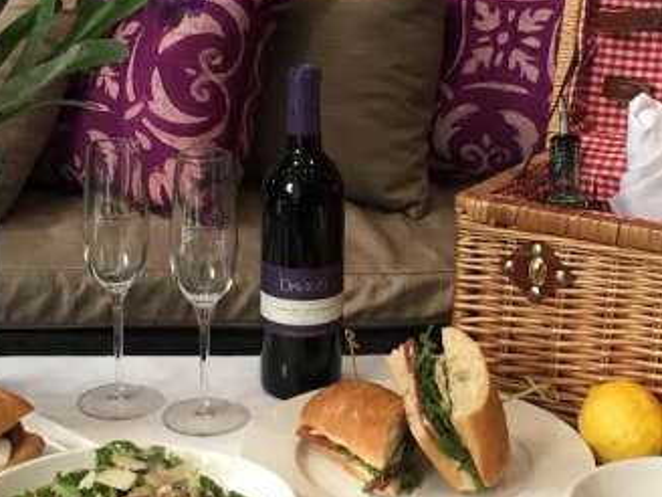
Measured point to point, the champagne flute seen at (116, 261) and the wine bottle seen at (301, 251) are 0.17 m apart.
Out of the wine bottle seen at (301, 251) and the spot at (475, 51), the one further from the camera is the spot at (475, 51).
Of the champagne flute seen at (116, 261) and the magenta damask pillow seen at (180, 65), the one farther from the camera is the magenta damask pillow.
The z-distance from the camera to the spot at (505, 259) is 1.89 m.
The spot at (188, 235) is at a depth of 1.79 m.
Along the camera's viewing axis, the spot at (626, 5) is 2.18 m out.
